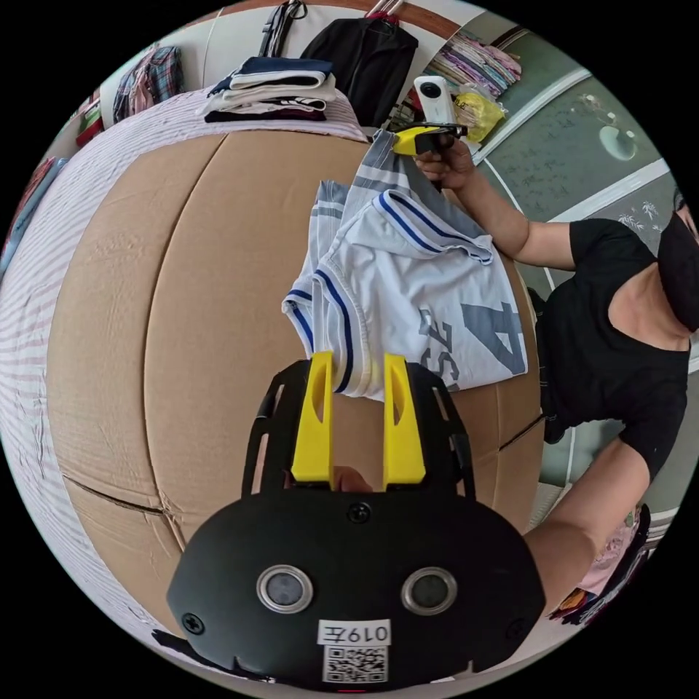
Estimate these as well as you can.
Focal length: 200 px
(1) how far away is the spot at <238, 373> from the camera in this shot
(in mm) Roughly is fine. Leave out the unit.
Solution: 250
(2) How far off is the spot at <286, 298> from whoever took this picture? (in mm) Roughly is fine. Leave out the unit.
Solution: 266
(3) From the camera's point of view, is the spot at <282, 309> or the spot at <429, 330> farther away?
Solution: spot at <429, 330>
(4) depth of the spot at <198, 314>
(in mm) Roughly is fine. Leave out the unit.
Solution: 242
